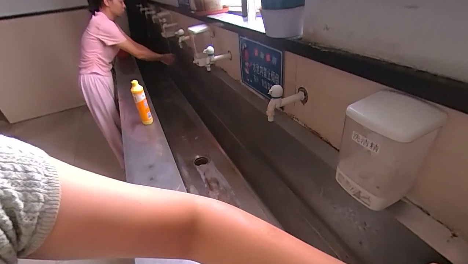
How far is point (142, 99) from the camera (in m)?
1.178
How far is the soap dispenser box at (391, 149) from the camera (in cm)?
42.6
